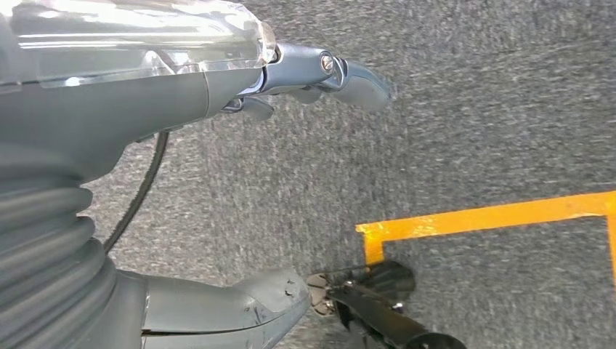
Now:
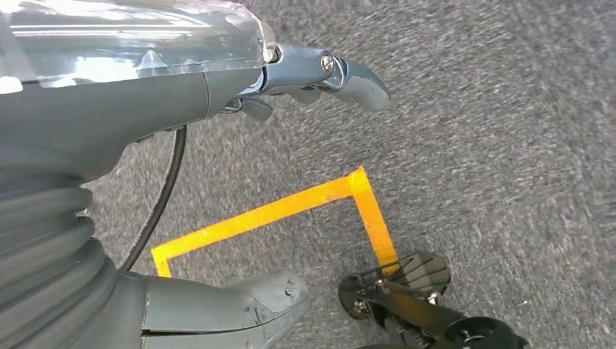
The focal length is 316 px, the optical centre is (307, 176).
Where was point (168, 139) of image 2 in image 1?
hidden
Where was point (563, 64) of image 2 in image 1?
[524, 96]
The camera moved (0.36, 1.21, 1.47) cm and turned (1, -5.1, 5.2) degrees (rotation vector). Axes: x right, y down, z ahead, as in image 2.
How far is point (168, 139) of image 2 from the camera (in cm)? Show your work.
Match in image 1: hidden, so can't triangulate
Depth ≈ 75.4 cm
